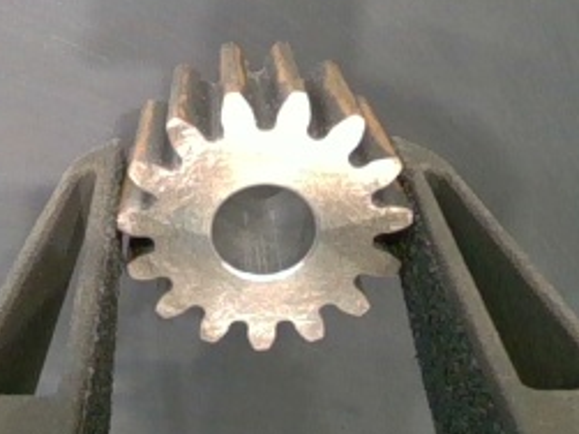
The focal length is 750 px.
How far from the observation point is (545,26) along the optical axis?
16.8 cm

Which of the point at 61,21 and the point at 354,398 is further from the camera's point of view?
the point at 354,398

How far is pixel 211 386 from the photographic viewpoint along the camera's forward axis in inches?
7.61

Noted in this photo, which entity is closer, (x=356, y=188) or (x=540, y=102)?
(x=356, y=188)

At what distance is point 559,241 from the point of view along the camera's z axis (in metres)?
0.184

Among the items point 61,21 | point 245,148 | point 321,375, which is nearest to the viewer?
point 245,148

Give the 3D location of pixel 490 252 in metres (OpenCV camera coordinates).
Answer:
(0.025, 0.004, 0.100)

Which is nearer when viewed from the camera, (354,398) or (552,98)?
(552,98)

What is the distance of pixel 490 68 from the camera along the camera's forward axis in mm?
170

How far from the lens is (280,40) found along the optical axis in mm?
166

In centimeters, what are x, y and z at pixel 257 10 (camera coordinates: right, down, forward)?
(-0.8, -4.5, 16.4)

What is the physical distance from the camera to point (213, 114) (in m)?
0.107

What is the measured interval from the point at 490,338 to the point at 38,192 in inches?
4.85

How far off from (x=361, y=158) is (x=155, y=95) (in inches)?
3.10

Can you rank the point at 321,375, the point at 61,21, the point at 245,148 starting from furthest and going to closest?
the point at 321,375, the point at 61,21, the point at 245,148

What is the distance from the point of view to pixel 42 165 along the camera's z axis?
17.4cm

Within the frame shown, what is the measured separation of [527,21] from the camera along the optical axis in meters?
0.168

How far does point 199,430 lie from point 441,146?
0.312ft

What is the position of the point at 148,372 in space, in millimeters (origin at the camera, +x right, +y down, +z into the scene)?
(-37, 40, 192)

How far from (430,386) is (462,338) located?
1.3cm

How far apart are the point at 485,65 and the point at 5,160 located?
11.2cm

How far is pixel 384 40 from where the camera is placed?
16.7 centimetres

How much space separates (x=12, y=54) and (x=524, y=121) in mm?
117
